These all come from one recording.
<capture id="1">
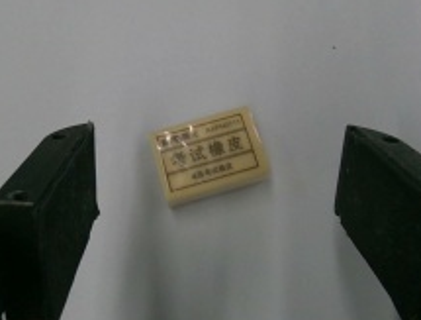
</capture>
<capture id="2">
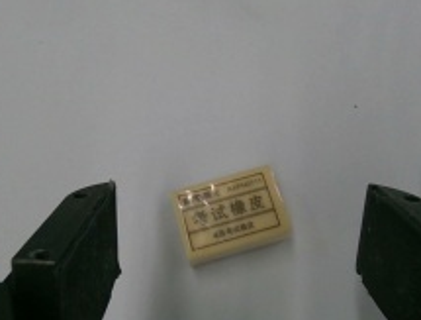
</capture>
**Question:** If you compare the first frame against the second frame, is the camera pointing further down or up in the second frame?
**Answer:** Up.

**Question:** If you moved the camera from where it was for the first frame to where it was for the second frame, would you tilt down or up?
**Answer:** Up.

